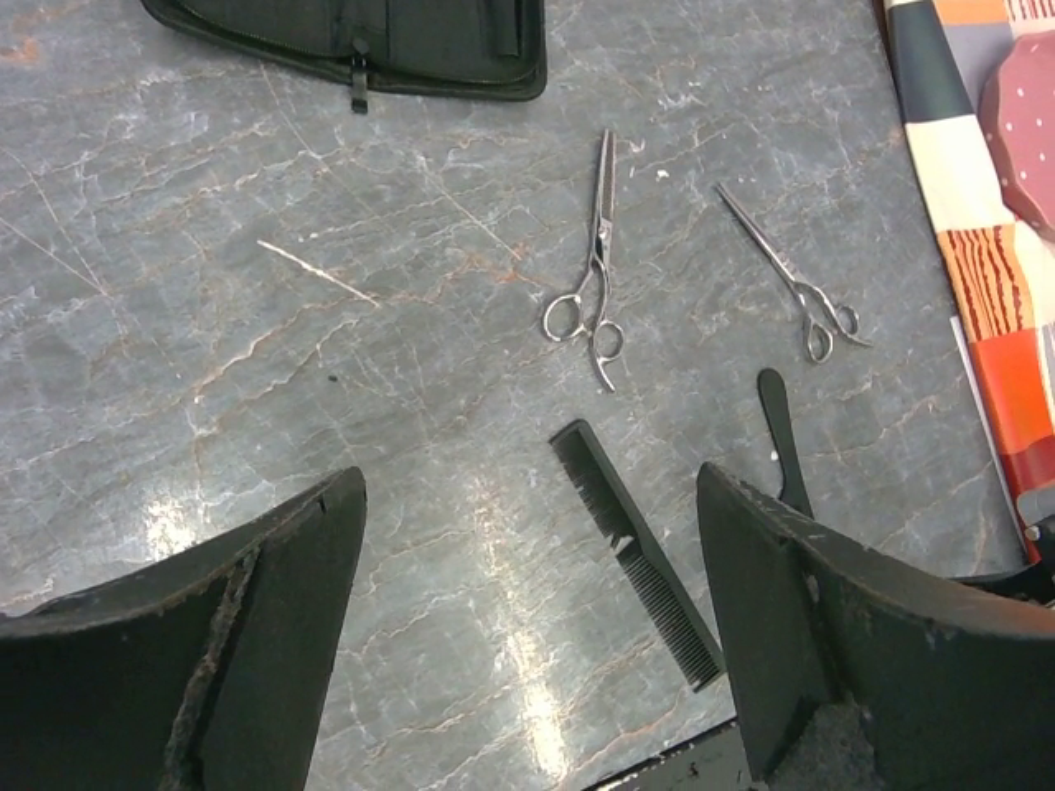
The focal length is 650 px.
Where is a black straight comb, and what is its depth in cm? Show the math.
Position in the image: (676, 617)
Edge pixels: (566, 427), (712, 680)
Apparent span = sqrt((712 - 566)^2 + (680 - 427)^2) = 292 px
Physical span: about 18.3 cm
Depth = focal length * physical span / apparent span = 650 * 18.3 / 292 = 40.7 cm
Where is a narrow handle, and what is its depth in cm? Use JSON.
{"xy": [770, 386], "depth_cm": 44.0}
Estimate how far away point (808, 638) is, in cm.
8.6
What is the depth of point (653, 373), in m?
0.409
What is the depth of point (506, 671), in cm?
35.4
